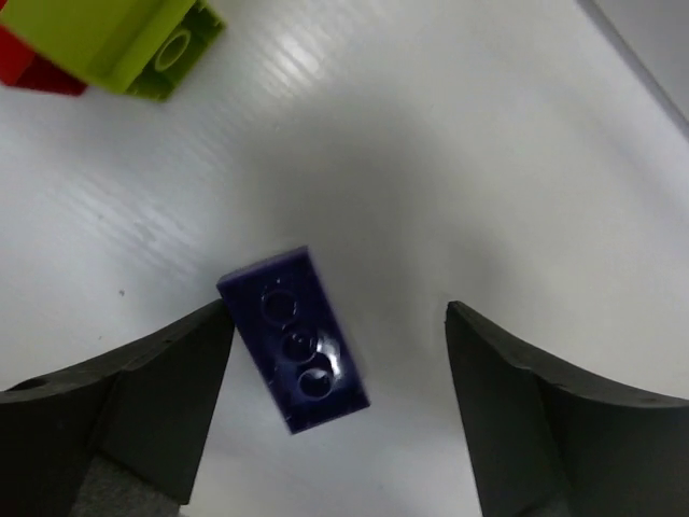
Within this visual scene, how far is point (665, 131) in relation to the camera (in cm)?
14.6

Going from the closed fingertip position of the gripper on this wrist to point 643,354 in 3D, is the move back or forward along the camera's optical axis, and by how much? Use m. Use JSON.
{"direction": "forward", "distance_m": 0.024}

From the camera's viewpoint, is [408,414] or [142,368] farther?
[408,414]

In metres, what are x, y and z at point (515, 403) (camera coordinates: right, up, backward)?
(0.032, -0.029, -0.083)

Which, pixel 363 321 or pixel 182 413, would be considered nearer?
pixel 182 413

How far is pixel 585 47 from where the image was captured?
5.31 inches

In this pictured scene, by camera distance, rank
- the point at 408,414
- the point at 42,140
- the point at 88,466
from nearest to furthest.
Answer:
the point at 88,466 < the point at 42,140 < the point at 408,414

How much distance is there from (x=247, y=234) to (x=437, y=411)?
104mm

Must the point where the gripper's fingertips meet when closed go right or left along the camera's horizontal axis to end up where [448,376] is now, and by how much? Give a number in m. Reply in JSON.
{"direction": "right", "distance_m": 0.043}

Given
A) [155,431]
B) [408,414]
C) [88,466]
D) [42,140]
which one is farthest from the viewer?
[408,414]

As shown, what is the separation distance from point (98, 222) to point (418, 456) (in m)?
0.153

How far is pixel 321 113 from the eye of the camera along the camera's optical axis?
0.134 meters

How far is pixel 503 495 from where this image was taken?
3.54 inches

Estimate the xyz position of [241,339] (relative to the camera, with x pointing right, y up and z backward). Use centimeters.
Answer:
(-4.1, -3.1, -15.6)

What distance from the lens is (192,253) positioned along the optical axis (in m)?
0.144

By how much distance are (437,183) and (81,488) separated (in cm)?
12.3

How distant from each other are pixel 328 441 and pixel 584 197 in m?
0.136

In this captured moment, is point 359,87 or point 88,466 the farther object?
point 359,87

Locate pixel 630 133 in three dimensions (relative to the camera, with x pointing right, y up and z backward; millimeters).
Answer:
(96, 42, -145)

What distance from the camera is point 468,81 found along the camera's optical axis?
135 millimetres

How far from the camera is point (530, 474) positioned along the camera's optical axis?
0.076 m

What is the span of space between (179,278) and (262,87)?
7.0 cm

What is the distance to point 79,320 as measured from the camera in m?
0.148

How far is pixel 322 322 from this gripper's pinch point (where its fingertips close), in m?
0.007

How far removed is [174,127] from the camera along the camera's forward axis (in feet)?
0.433

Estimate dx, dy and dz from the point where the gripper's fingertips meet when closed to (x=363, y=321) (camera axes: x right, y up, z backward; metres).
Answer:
(0.009, -0.005, -0.008)

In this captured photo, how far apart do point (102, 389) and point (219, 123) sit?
88 millimetres
